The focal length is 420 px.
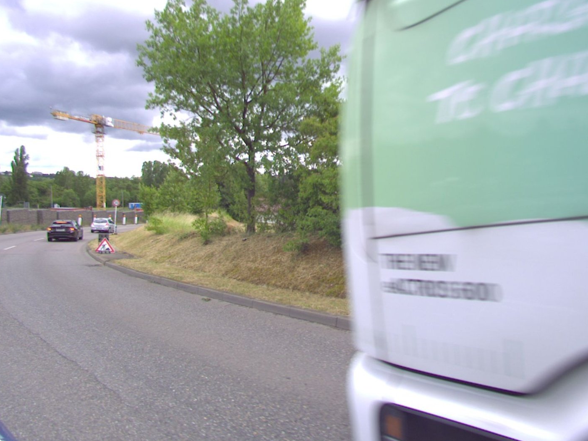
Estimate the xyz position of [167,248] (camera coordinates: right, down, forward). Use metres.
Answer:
(-4.99, 1.08, 16.92)

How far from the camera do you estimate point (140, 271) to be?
1324 centimetres

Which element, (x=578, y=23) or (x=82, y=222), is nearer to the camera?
(x=578, y=23)

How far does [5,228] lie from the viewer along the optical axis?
38619 mm

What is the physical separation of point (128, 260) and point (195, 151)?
5315 mm

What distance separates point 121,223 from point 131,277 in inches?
2453

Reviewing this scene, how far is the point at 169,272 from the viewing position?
1268cm

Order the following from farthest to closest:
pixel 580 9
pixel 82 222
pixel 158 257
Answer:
1. pixel 82 222
2. pixel 158 257
3. pixel 580 9

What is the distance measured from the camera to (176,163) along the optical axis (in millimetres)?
18916

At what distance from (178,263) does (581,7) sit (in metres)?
13.6

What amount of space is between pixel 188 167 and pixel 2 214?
30.1 meters

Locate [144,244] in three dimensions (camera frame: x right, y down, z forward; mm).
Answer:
(-7385, 1143, 21255)

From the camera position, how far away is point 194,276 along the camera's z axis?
1198 centimetres

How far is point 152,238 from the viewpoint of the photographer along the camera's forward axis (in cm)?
2174

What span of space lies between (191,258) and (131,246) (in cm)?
1016

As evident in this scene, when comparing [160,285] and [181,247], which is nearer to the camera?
[160,285]

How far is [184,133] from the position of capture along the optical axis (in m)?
15.3

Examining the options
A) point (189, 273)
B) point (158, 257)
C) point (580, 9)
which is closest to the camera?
point (580, 9)

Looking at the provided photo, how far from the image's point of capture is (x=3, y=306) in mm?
8412

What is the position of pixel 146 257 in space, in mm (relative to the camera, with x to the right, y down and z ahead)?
(-5811, 1396, 16972)

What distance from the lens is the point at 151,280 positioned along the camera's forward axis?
11.2m

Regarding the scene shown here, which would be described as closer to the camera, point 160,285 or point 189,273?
point 160,285

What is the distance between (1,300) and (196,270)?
4.69 m
